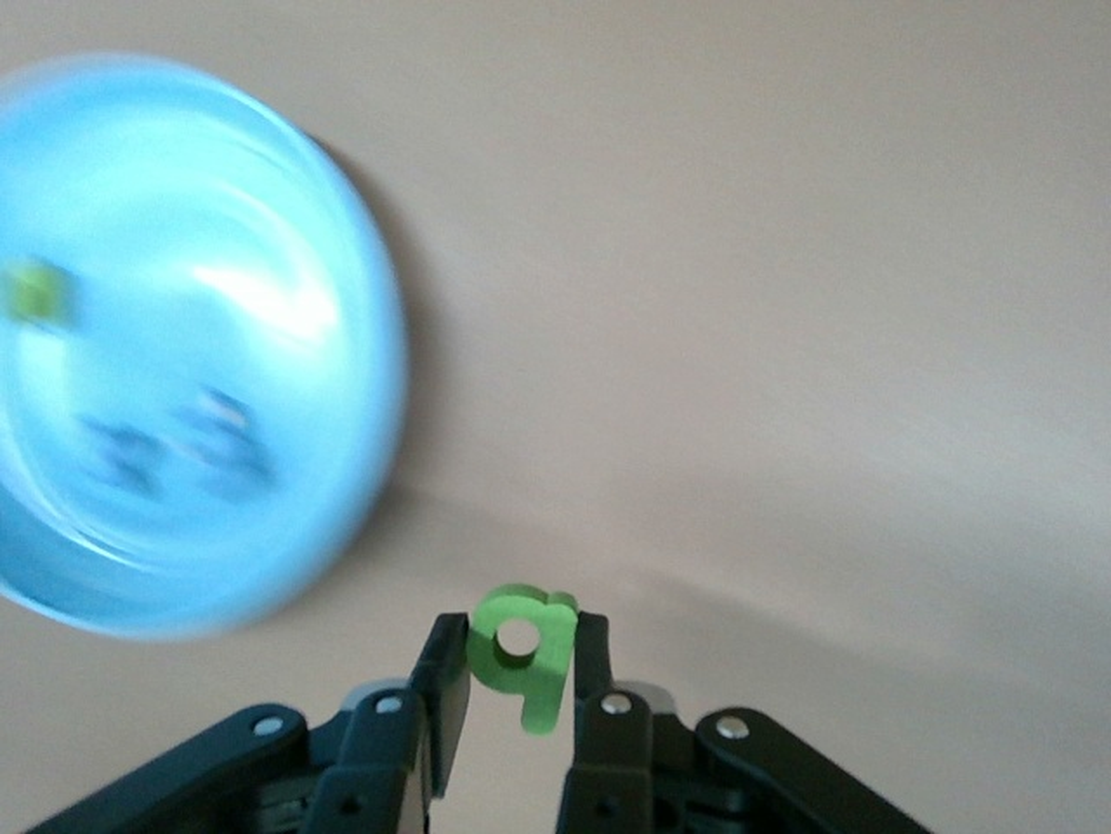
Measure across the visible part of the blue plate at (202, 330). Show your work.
Real size ≈ 19.8 cm
Edges: (202, 73), (202, 633)
Size in pixels = 633 - 73 = 560 px
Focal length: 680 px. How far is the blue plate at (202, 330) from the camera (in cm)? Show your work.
Distance = focal length * real size / size in pixels = 680 * 19.8 / 560 = 24.0 cm
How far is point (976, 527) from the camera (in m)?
0.225
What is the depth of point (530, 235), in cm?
23.9
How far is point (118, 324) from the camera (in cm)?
25.6
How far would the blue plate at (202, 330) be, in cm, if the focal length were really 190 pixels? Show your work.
Distance = focal length * real size / size in pixels = 190 * 19.8 / 560 = 6.7 cm
